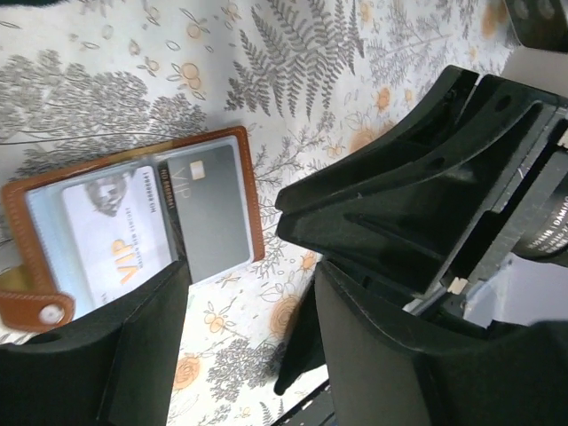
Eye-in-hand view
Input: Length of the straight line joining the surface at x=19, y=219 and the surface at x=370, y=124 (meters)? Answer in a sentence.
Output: The straight-line distance between the surface at x=19, y=219 and the surface at x=370, y=124 is 0.302 m.
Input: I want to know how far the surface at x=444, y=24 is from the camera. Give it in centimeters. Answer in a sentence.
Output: The z-distance from the camera to the surface at x=444, y=24 is 42.4 cm.
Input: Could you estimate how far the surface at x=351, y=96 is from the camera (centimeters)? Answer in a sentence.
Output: The depth of the surface at x=351, y=96 is 34.5 cm.
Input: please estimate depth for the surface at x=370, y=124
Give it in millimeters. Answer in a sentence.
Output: The range from the camera to the surface at x=370, y=124 is 373 mm.
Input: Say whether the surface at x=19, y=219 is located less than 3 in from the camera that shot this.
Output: Nope.
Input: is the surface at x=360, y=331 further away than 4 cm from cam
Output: Yep.
